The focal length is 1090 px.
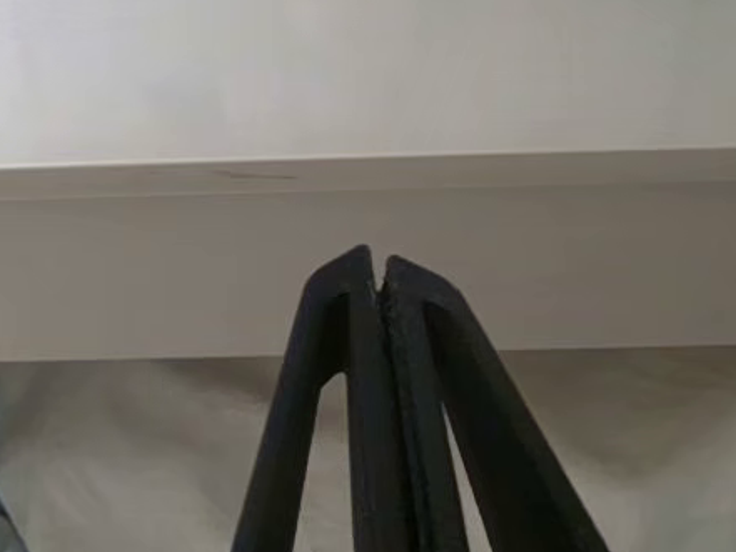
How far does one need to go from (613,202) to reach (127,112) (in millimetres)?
187

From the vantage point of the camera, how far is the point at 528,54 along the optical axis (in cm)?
44.6

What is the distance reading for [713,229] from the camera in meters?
0.422

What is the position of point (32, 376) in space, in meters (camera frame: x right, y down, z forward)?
(-0.231, 0.068, 0.721)

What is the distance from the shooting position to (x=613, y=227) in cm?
42.0

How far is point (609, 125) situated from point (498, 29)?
0.082 meters

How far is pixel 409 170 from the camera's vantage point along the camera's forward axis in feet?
1.305

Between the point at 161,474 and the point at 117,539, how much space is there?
0.053 meters

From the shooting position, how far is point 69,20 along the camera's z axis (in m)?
0.476

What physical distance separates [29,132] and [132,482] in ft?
1.144

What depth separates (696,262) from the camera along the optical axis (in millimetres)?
433

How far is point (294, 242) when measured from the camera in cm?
41.8

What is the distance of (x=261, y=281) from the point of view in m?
0.431

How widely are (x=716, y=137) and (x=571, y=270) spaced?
0.239 feet

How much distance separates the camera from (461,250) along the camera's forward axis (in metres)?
0.426

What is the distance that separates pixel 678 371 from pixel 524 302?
0.878 feet

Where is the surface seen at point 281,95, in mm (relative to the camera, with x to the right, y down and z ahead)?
(-35, -69, 425)

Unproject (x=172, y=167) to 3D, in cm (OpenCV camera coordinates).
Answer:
(-7.2, -3.9, 39.3)
